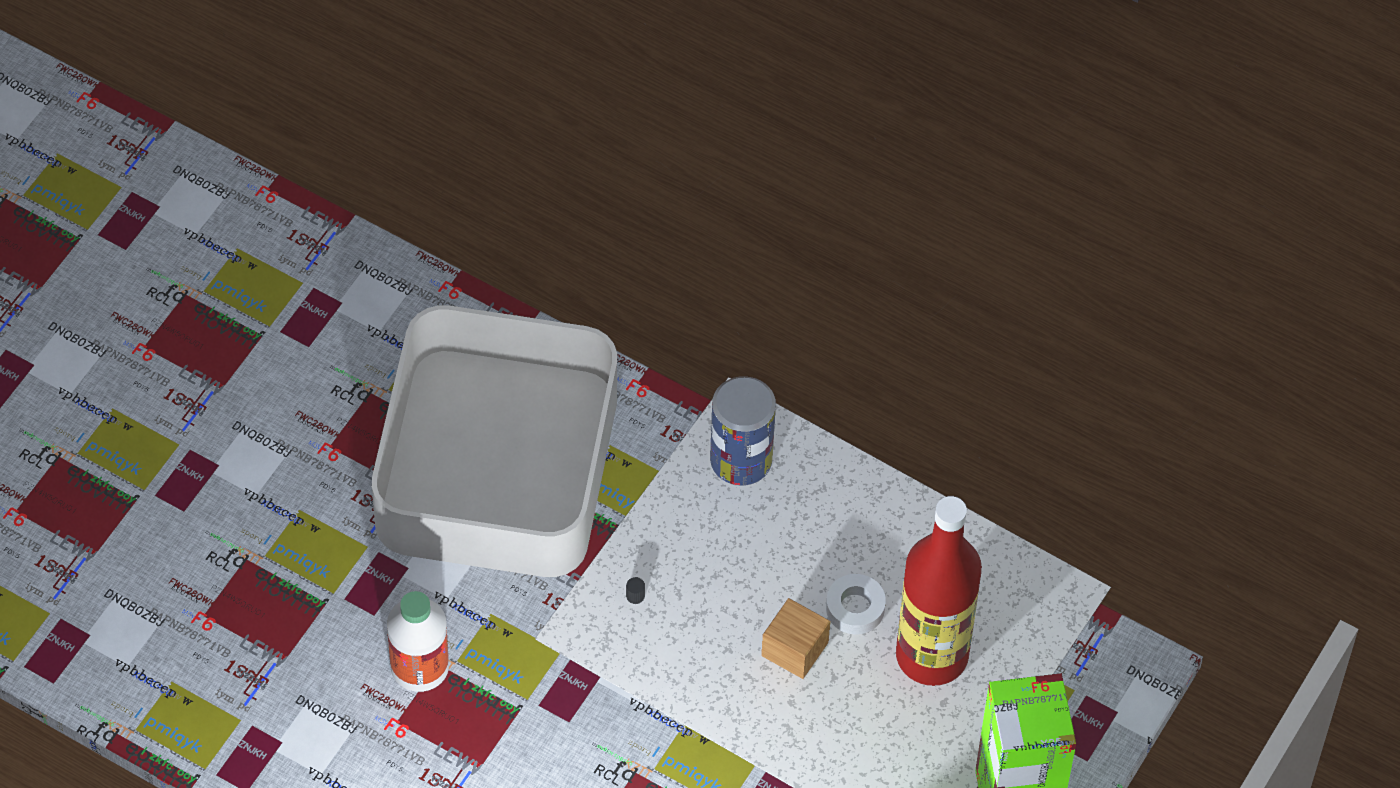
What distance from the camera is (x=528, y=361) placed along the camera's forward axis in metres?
4.893

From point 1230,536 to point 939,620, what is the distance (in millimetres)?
1301

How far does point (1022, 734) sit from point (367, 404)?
84.8 cm

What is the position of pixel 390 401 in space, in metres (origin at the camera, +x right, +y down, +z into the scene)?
(-0.323, 0.008, 4.770)

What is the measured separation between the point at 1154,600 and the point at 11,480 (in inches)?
63.62

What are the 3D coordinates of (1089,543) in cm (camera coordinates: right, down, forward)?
(49.4, 19.0, 580.1)

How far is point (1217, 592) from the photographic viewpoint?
5.768 meters

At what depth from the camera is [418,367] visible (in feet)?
16.044

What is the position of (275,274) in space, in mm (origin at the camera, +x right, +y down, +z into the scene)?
(-460, -129, 4951)

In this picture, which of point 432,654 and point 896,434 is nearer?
point 432,654

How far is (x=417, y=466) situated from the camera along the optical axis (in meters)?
4.827

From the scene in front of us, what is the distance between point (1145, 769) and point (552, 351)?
3.816 feet

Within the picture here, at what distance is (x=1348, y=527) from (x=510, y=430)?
1418mm

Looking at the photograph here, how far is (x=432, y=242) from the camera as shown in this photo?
6.017 m

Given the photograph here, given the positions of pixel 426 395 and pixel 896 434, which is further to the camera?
pixel 896 434

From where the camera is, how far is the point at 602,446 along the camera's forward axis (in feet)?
15.678

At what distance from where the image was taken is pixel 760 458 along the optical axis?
4782mm

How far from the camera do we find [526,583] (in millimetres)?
4761

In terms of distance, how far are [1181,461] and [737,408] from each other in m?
1.276

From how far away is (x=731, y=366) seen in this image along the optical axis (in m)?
5.927

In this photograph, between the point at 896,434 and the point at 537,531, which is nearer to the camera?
the point at 537,531
